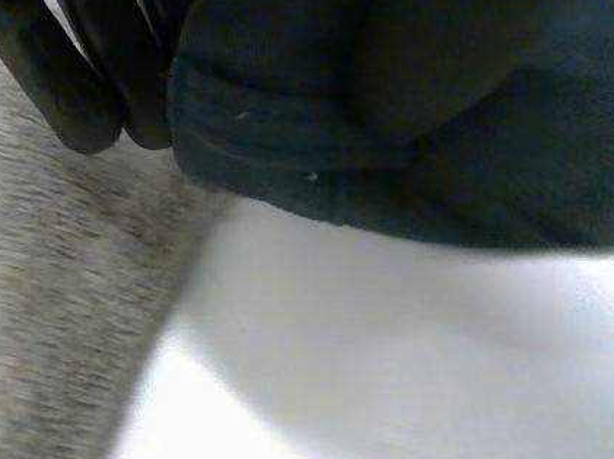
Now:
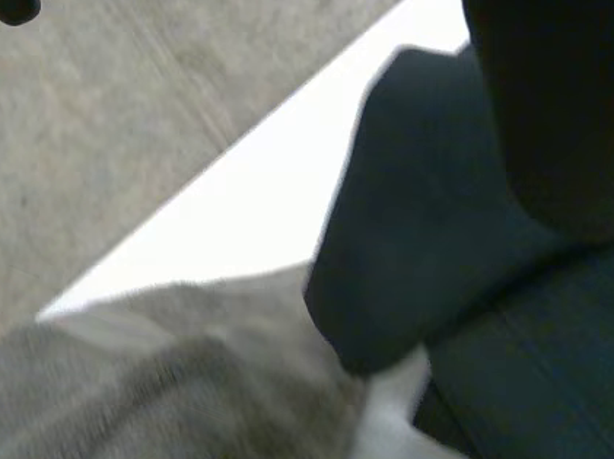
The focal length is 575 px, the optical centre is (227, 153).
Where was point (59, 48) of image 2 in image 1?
out of view
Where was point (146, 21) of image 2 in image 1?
out of view
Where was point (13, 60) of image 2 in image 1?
out of view
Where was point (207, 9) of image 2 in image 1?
out of view
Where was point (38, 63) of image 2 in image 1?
out of view
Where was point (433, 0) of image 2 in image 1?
out of view
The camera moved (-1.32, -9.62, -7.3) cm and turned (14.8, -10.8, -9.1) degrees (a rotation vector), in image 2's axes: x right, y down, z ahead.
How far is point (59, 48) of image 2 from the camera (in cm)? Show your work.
Same point in image 1: out of view, so can't triangulate
Estimated depth ≈ 57.5 cm
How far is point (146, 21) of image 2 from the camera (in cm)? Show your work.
Same point in image 1: out of view, so can't triangulate
Estimated depth ≈ 61.0 cm
